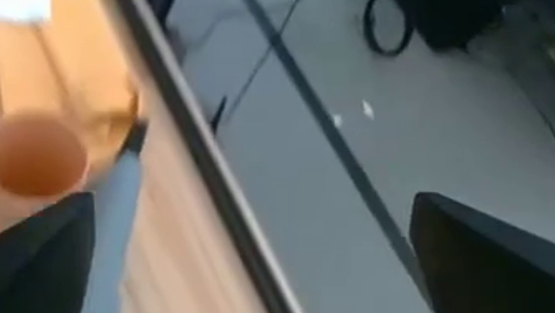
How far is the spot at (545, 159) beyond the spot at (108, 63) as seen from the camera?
Roughly 187.1 cm farther from the camera.
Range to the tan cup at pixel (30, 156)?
39.7 cm.
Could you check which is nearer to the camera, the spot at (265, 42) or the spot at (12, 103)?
Closer: the spot at (12, 103)
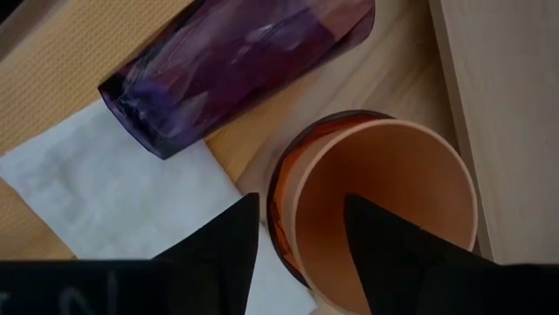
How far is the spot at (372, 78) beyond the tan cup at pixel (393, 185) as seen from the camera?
Roughly 10.4 cm farther from the camera.
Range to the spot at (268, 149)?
23.7 cm.
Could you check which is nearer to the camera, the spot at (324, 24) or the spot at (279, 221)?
Closer: the spot at (279, 221)
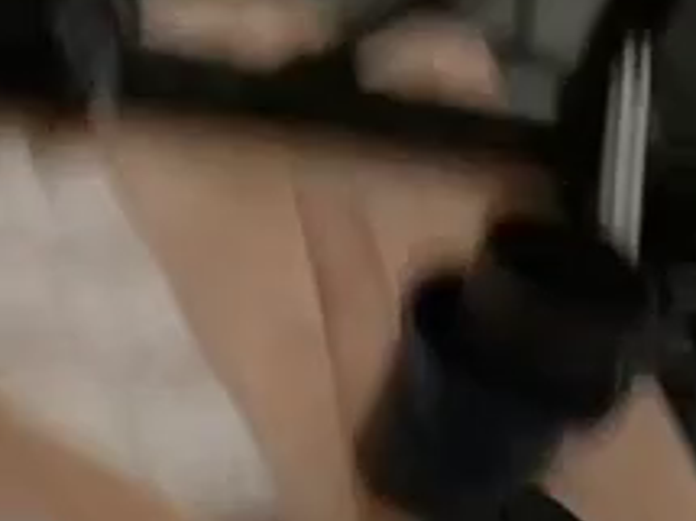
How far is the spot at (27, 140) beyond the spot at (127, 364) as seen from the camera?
Roughly 12.2 cm farther from the camera.
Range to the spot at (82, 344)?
46.4 cm.
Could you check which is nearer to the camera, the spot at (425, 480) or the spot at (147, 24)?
Closer: the spot at (425, 480)
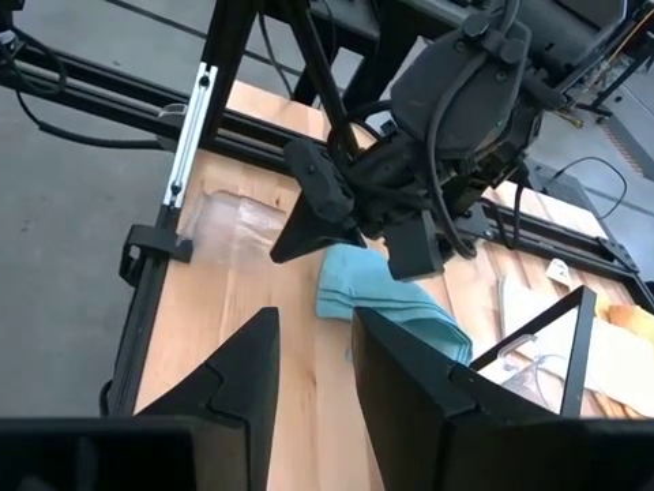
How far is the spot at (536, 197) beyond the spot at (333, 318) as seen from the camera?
Roughly 40.7 cm farther from the camera.
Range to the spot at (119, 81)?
51.5 cm.
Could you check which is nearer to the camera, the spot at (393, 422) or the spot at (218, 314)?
Closer: the spot at (393, 422)
